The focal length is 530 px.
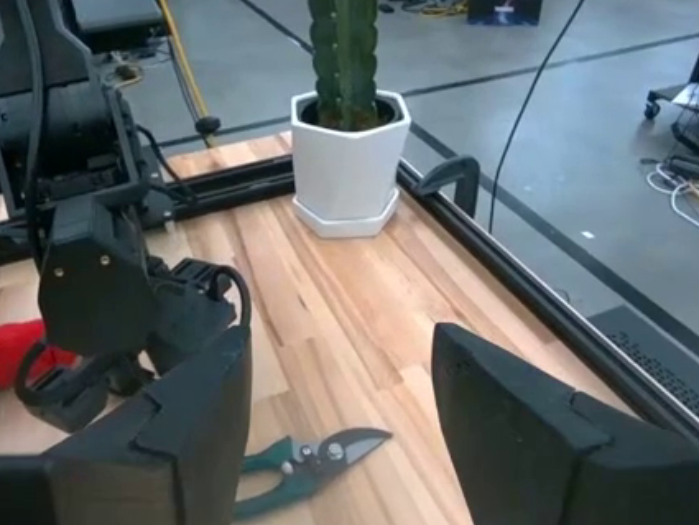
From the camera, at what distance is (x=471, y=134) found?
9.033 feet

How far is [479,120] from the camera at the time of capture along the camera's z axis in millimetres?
2869

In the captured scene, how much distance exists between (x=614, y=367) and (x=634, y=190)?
210.2cm

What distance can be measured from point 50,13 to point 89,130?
78mm

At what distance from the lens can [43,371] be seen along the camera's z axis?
1.261ft

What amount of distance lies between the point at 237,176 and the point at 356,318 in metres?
0.299

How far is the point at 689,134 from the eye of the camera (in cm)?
256.0

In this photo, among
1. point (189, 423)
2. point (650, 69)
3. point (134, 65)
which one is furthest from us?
point (134, 65)

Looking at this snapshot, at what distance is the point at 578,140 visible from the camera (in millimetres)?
2670

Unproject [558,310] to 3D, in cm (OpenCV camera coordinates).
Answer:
(19.7, 4.5, 52.8)

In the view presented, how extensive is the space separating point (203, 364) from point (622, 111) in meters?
3.272

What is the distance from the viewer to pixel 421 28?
4.145 meters

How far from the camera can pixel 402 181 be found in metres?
0.732

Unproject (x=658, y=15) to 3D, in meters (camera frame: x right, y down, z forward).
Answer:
(2.275, -1.832, 4.130)

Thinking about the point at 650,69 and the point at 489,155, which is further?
the point at 650,69

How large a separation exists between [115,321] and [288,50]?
12.947ft

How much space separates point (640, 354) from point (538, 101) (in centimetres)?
262.8

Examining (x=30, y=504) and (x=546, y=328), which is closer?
(x=30, y=504)

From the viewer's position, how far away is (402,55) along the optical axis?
3711mm

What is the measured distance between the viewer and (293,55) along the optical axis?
3.772 m

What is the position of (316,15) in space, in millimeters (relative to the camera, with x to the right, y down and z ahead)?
(-34, -248, 528)

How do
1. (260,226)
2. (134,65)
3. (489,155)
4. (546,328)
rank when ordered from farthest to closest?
(134,65), (489,155), (260,226), (546,328)

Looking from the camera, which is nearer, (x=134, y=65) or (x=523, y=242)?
(x=523, y=242)
